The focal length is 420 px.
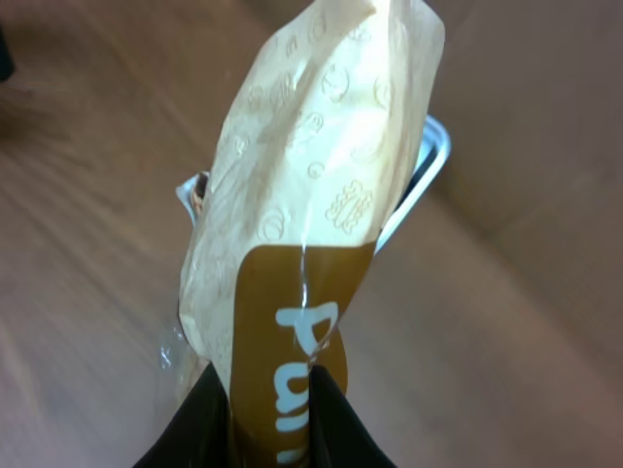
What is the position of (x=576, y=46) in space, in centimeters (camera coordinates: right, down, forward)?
(17.3, -12.3, 28.9)

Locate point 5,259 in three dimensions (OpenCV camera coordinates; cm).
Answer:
(-23.4, 2.0, 30.2)

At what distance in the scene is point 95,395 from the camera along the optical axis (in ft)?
0.923

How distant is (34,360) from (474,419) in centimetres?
33.9

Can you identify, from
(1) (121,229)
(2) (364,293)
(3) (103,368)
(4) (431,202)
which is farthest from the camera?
(4) (431,202)

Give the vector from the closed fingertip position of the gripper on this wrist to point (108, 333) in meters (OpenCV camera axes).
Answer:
(-0.142, 0.040, 0.206)

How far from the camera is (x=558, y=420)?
370mm

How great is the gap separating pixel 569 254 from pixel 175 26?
0.446m

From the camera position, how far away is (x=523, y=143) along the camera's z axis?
35.1cm

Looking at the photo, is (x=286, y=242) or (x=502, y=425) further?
(x=502, y=425)

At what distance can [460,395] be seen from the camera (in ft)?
1.167

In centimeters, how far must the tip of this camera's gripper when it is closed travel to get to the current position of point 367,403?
26.2

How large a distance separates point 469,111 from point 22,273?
15.12 inches

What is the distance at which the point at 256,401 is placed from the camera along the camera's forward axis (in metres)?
0.073

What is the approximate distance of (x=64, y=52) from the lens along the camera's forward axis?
39.5 cm

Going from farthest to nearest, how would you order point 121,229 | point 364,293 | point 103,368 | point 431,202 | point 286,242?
point 431,202, point 364,293, point 121,229, point 103,368, point 286,242

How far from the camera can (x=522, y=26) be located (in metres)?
0.306

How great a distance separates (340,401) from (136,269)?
0.291 m

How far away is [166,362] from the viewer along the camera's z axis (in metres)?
0.304

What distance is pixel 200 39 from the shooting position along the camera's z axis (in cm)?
45.0

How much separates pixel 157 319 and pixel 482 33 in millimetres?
329

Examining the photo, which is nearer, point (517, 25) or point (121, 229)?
point (517, 25)

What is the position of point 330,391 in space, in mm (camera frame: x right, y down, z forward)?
(3, 29, 77)

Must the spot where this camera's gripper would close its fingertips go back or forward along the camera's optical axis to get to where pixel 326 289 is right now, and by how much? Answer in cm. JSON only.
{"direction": "back", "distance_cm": 2.4}

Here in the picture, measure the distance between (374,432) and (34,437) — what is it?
0.239 meters

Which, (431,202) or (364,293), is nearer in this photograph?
(364,293)

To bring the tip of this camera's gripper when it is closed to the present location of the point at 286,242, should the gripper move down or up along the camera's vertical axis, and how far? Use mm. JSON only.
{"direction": "up", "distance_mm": 33}
